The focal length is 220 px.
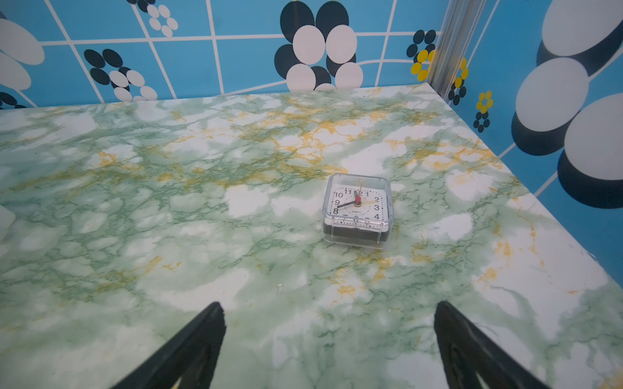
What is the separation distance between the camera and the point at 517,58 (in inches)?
11.93

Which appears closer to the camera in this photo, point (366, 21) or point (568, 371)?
point (568, 371)

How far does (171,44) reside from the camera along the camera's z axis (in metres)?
0.346

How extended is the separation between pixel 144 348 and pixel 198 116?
0.283 m

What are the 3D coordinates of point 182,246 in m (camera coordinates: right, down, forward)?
(-0.126, 0.048, 0.194)

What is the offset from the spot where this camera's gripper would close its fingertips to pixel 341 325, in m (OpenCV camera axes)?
(0.014, 0.042, 0.063)

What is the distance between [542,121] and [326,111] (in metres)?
0.286

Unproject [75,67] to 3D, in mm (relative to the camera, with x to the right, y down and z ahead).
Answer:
(-392, -181, 345)

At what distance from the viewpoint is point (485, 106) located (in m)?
0.360

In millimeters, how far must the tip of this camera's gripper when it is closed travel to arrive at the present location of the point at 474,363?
55

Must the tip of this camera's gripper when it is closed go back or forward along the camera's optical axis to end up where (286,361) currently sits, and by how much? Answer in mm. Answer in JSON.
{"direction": "forward", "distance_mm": 49}

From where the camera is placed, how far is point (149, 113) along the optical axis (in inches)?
13.08

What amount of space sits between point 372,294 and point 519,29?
1.269 feet

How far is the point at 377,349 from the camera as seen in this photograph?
0.487 ft

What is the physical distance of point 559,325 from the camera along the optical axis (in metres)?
0.160

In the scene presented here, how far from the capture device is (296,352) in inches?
5.77

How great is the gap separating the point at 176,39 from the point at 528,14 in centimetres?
50.5

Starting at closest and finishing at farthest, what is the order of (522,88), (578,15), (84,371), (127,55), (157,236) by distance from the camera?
(84,371) < (157,236) < (578,15) < (522,88) < (127,55)

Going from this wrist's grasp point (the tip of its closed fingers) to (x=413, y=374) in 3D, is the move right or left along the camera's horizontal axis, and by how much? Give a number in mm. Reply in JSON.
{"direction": "right", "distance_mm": 59}

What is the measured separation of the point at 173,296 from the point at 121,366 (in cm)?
4.3

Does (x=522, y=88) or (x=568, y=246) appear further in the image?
(x=522, y=88)

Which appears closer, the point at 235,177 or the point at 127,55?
the point at 235,177

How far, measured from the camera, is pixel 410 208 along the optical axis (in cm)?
22.6

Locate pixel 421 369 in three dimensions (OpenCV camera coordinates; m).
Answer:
(0.064, 0.111, 0.142)

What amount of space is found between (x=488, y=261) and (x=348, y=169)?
0.157 metres

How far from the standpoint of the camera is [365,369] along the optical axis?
14.2 cm

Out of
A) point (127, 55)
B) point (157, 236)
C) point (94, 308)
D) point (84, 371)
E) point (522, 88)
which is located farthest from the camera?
point (127, 55)
